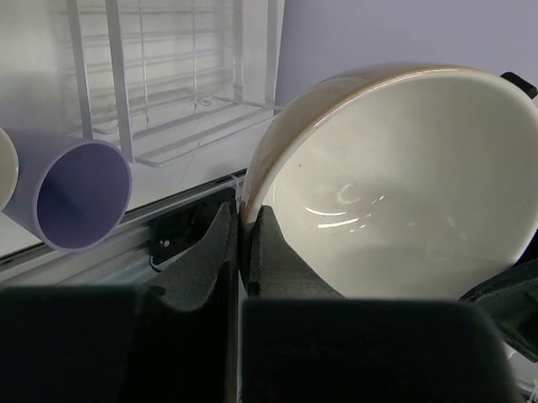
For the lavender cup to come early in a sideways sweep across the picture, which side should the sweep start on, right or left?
Left
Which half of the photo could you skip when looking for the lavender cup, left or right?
Right
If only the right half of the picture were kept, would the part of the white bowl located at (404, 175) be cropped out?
No
